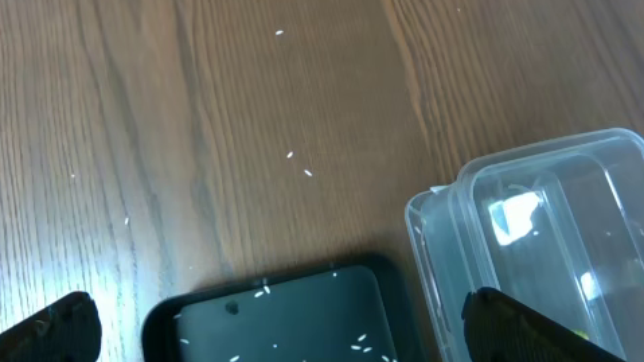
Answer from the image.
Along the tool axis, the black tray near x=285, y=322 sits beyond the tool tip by 17.3 cm.
